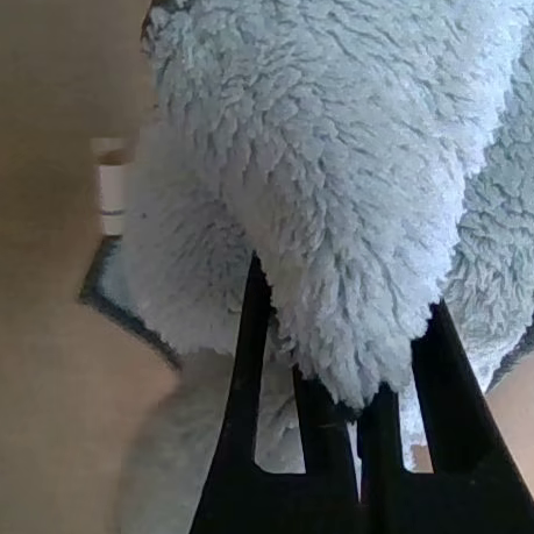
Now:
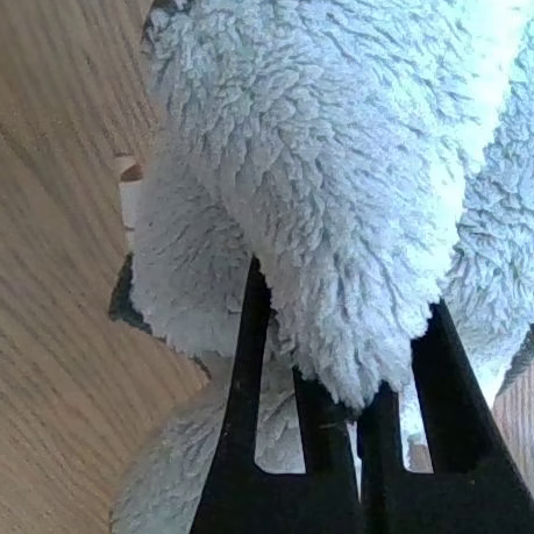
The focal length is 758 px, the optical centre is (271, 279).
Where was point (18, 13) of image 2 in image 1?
out of view
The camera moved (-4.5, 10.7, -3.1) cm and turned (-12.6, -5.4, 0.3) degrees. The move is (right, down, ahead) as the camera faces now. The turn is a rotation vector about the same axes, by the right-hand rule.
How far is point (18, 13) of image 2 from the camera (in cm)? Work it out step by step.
In image 1: out of view, so can't triangulate
Depth ≈ 25.0 cm
